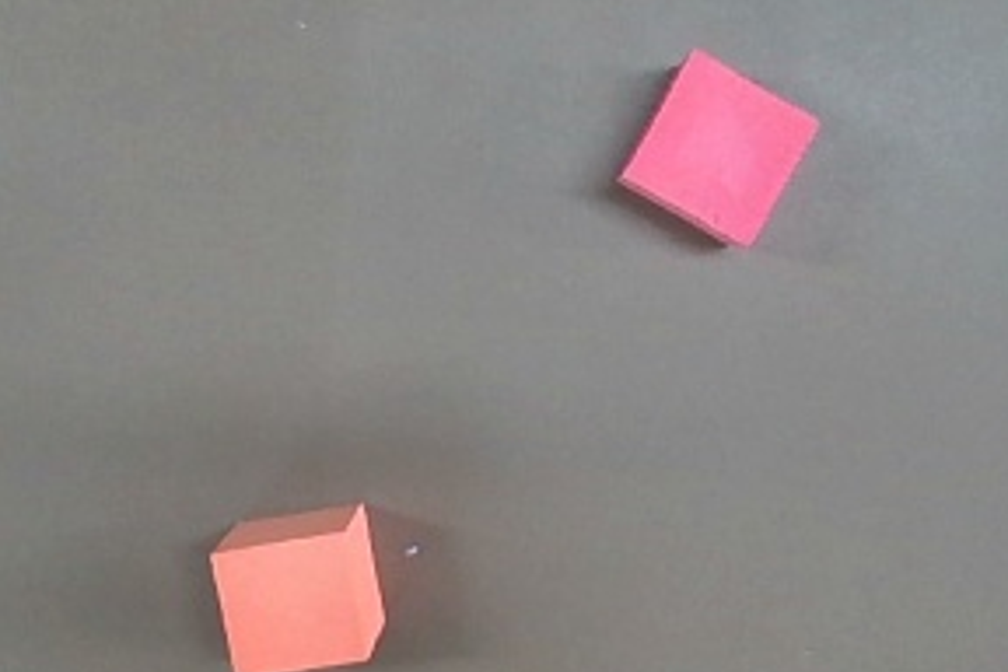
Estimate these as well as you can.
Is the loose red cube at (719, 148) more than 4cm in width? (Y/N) Y
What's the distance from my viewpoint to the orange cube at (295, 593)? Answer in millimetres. The camera is 595mm from the orange cube at (295, 593).
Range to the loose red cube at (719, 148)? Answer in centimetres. Somewhere near 56.2cm.
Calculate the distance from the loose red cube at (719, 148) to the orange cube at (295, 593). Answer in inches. They're about 10.3in apart.
